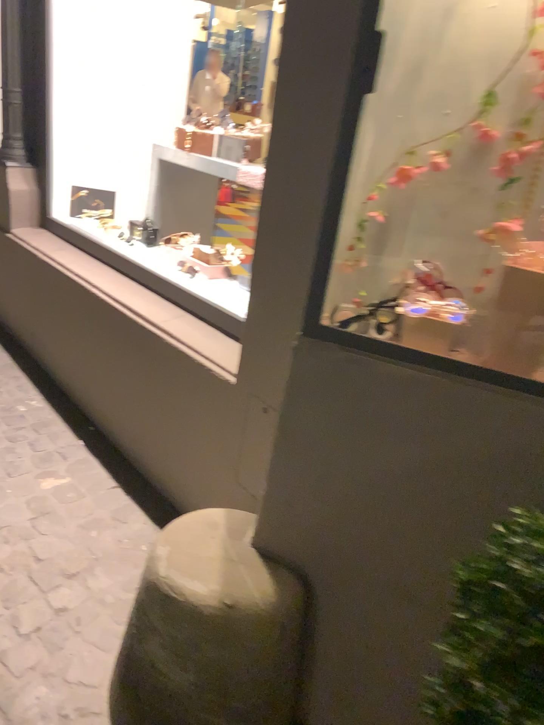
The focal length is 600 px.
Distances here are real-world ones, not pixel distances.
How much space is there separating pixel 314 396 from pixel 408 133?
0.54 m

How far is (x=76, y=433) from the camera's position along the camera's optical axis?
2.32 m

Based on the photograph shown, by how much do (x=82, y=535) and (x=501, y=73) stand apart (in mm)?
1620

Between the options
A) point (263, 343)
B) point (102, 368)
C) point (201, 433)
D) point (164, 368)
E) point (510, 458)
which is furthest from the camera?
point (102, 368)

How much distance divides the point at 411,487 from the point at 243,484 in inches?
25.6

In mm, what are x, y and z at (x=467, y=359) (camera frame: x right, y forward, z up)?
(357, 1090, -9)

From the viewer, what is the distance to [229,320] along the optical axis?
1896 mm

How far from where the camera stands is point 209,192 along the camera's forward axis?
2.83 meters

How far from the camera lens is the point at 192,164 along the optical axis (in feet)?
8.57

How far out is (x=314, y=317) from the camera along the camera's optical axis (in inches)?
51.7

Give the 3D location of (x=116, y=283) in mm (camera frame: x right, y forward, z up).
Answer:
(-599, 2322, 276)

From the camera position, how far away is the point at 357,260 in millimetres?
1249

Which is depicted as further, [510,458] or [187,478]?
[187,478]

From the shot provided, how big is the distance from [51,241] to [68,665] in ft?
6.06

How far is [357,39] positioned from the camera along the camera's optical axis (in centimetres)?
114

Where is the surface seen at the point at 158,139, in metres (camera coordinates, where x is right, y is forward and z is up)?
(-0.57, 3.07, 1.10)

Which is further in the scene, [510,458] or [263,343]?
[263,343]

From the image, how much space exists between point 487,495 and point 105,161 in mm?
2519

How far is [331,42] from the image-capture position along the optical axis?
1217 millimetres

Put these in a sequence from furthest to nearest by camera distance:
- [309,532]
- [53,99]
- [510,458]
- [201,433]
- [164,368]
1. [53,99]
2. [164,368]
3. [201,433]
4. [309,532]
5. [510,458]

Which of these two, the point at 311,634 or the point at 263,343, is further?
the point at 263,343

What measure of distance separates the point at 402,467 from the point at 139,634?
2.16 ft

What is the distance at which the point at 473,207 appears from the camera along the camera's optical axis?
45.3 inches
